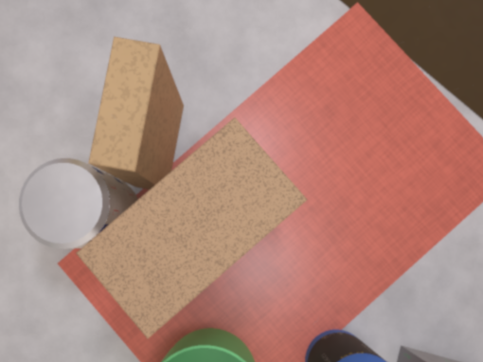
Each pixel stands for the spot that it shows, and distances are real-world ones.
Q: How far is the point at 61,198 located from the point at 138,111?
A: 88 mm
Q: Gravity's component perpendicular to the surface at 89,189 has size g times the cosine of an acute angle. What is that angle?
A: 0°
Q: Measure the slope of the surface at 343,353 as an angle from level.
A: 90°
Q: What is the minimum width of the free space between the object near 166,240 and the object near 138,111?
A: 23 mm
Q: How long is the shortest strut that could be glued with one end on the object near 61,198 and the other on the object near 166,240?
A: 15 mm
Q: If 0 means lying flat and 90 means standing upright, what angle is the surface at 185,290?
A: 0°
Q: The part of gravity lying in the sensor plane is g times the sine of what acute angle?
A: 7°
